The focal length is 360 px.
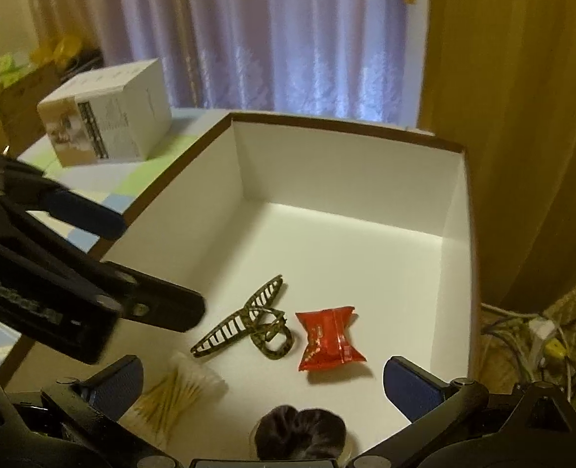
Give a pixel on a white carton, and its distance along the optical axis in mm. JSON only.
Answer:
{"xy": [107, 119], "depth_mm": 499}

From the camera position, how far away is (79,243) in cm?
41.2

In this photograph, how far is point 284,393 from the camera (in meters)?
0.267

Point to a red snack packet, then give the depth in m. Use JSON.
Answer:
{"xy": [326, 339], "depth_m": 0.275}

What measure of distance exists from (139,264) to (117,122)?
33.0cm

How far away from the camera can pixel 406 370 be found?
0.391 feet

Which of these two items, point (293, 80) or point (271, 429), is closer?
point (271, 429)

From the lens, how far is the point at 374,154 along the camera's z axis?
357 mm

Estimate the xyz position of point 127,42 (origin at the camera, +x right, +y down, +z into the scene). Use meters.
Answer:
(-0.720, -0.913, 1.438)

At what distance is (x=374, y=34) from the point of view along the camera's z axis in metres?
1.222

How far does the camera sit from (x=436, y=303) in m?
0.325

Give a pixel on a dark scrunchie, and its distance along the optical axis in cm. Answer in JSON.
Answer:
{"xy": [299, 430], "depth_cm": 21.3}

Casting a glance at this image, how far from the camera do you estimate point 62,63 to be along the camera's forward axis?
1280mm

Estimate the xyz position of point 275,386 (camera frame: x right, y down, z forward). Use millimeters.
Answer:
(-9, 119, 272)

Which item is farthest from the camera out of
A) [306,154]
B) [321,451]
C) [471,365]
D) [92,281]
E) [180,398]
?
[306,154]

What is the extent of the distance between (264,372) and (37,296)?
9.09 inches

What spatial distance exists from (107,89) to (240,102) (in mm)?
1150

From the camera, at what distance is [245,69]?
145.4cm

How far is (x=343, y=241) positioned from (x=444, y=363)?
0.189 m

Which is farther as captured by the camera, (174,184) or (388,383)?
(174,184)
